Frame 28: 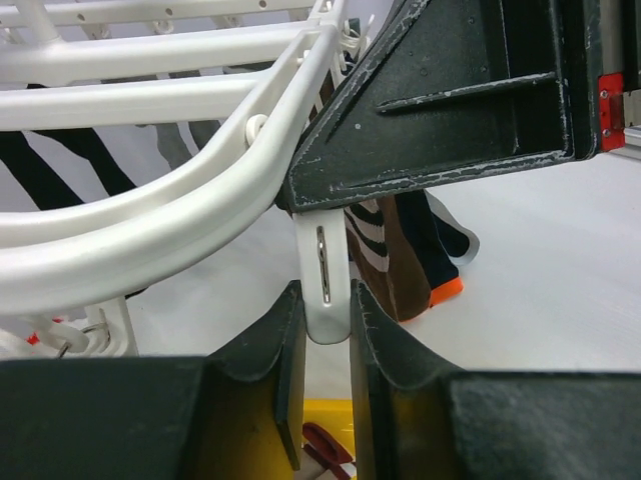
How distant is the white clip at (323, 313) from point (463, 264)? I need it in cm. 45.4 centimeters.
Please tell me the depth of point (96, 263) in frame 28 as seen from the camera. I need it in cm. 7.6 centimeters.
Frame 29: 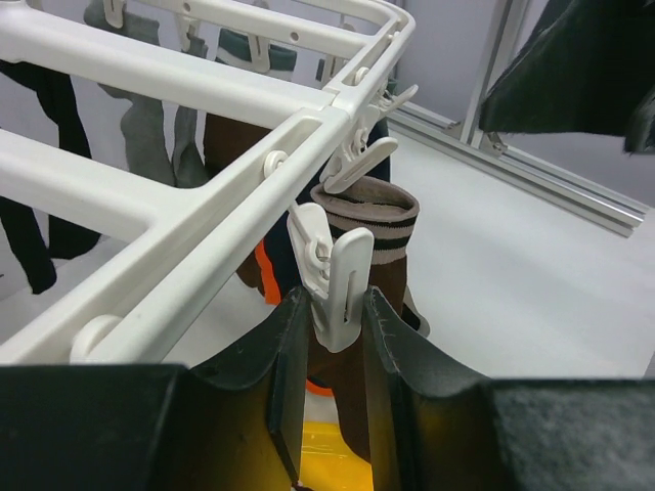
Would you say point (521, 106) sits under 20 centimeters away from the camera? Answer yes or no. Yes.
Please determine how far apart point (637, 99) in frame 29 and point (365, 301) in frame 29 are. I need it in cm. 15.8 centimeters.
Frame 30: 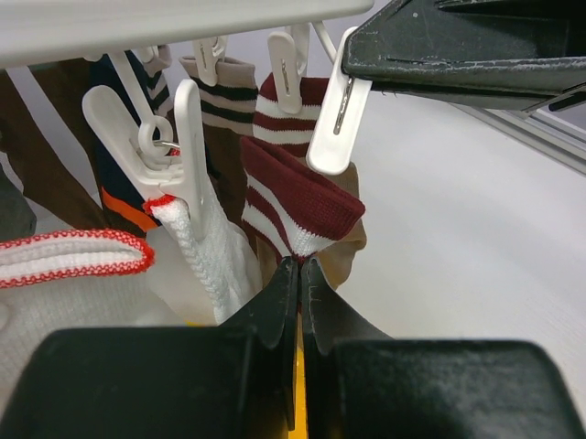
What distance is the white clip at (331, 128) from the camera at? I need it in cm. 13.3 centimeters.
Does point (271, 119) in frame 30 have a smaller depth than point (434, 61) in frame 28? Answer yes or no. No.
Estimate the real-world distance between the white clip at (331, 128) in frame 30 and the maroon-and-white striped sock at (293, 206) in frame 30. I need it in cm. 3.4 centimeters.
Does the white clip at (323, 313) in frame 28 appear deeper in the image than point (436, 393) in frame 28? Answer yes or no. Yes.
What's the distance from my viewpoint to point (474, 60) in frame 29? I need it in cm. 79.9 centimeters.
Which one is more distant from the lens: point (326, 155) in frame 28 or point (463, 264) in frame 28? Point (463, 264) in frame 28.
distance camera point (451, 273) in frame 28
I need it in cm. 50.8 centimeters.
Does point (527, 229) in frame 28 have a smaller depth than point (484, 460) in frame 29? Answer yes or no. No.
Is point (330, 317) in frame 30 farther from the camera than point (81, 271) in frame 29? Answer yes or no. No.
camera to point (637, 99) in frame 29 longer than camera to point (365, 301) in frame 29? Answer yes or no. Yes.
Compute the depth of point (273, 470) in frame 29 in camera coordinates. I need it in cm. 7.5 centimeters.
